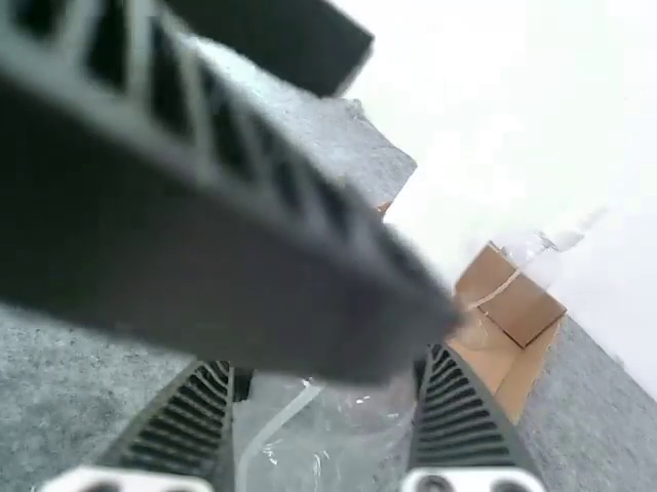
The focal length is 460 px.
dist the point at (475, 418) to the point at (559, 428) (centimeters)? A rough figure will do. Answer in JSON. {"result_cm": 31}
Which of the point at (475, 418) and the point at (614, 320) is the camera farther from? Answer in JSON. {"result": "point at (614, 320)"}
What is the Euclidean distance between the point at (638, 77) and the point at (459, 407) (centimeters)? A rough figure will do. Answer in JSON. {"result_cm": 43}
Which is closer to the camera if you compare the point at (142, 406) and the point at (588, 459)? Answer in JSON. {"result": "point at (142, 406)"}
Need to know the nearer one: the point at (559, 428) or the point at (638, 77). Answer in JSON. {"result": "point at (559, 428)"}
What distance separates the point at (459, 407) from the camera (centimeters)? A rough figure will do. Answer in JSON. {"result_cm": 10}
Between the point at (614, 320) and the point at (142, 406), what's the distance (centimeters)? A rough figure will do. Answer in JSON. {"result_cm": 43}
